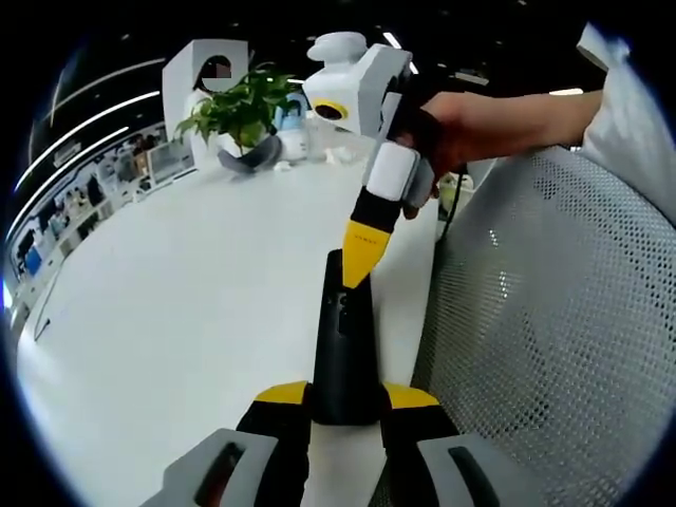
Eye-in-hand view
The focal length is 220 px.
How far back from the lens is the spot at (198, 141)?
Answer:
Approximately 62.3cm.
Which one is closer to the lens, the spot at (181, 352) or the spot at (533, 220), in this image?
Answer:
The spot at (533, 220).
whats closer to the camera the spot at (376, 295) or the spot at (355, 265)
Answer:
The spot at (355, 265).
Depth estimate for the spot at (378, 155), please.
Answer:
Approximately 10.8cm.
Measure the spot at (533, 220) to the spot at (264, 259), straight line.
Answer:
Approximately 24.3cm.
How much distance separates the camera from the spot at (264, 259)?
Answer:
Approximately 22.3cm.
Let me check the distance from the spot at (198, 141) to the spot at (376, 295).
Answer:
Approximately 94.1cm.
